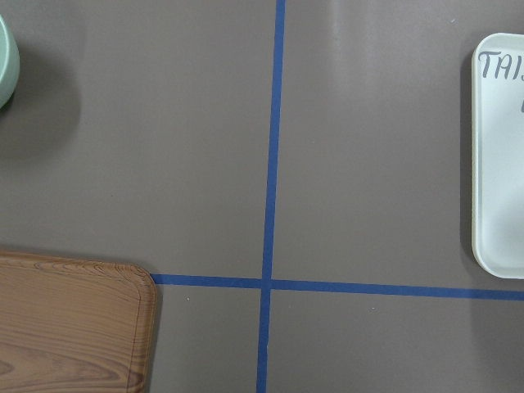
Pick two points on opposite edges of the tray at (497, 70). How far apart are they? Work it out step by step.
Actual span: about 27.0 cm
Edge pixels: (497, 33), (497, 276)
Span in the image = 276 - 33 = 243 px
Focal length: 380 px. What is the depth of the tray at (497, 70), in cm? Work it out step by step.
Depth = focal length * actual span / span in the image = 380 * 27.0 / 243 = 42.2 cm
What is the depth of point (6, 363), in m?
0.352
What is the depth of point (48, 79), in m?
0.399
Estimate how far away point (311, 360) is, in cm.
38.8
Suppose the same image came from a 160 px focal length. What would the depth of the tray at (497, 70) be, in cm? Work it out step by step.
Depth = focal length * actual span / span in the image = 160 * 27.0 / 243 = 17.8 cm
